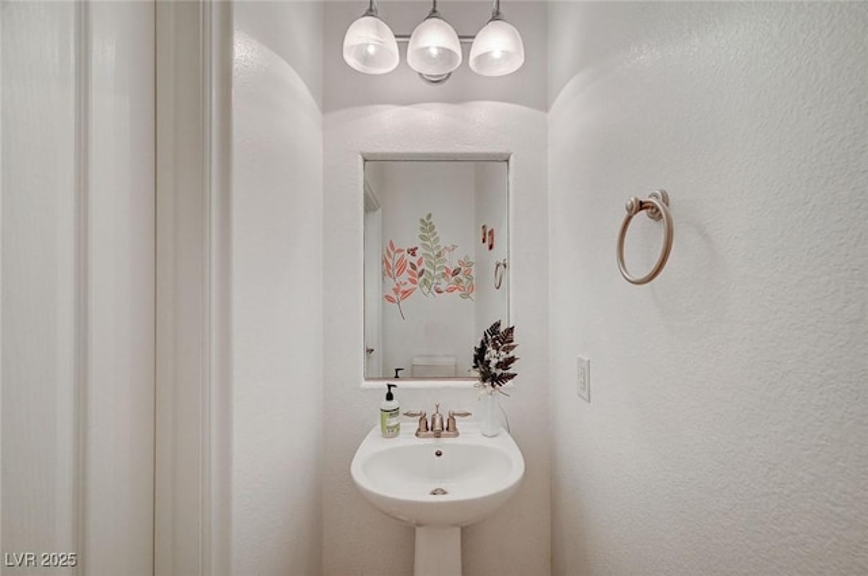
Of the pair the wall mirror located at x=434, y=263 and the metal towel ring located at x=654, y=213, the one farther out is the wall mirror.
The width of the wall mirror located at x=434, y=263 is 0.5 m.
Comparing the metal towel ring located at x=654, y=213 with the white sink basin located at x=438, y=475 by longest dimension, the larger is the white sink basin.
The length of the wall mirror located at x=434, y=263 is about 0.8 m.
